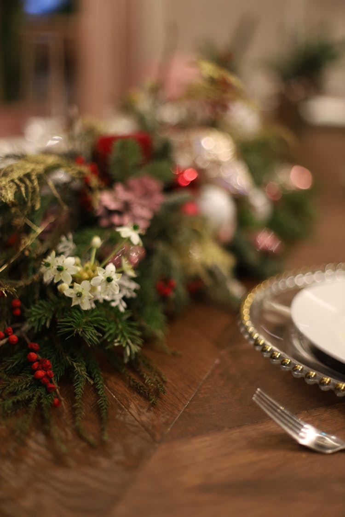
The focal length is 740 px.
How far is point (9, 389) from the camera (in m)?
0.65
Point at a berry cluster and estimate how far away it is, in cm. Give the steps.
Location: (42, 370)
Opposite edges: (29, 343), (58, 405)
Size in the image = sqrt((58 - 29)^2 + (405 - 343)^2) = 68 px
Physical size ≈ 6.3 cm
Depth = focal length * physical size / size in the image = 740 * 6.3 / 68 = 68.6 cm
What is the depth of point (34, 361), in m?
0.69
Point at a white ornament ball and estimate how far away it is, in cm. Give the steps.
Location: (218, 210)
Opposite edges: (207, 185), (231, 239)
Size in the image = sqrt((231 - 207)^2 + (239 - 185)^2) = 59 px
Physical size ≈ 7.9 cm
Depth = focal length * physical size / size in the image = 740 * 7.9 / 59 = 99.1 cm
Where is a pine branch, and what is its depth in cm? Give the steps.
Location: (79, 400)
Opposite edges: (78, 356), (87, 442)
Size in the image = sqrt((87 - 78)^2 + (442 - 356)^2) = 86 px
Physical size ≈ 7.7 cm
Depth = focal length * physical size / size in the image = 740 * 7.7 / 86 = 66.3 cm
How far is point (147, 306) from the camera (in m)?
0.80
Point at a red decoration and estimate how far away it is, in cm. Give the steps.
Location: (112, 139)
Opposite edges: (95, 149), (152, 141)
Size in the image = sqrt((152 - 95)^2 + (149 - 141)^2) = 58 px
Physical size ≈ 7.1 cm
Depth = focal length * physical size / size in the image = 740 * 7.1 / 58 = 90.6 cm
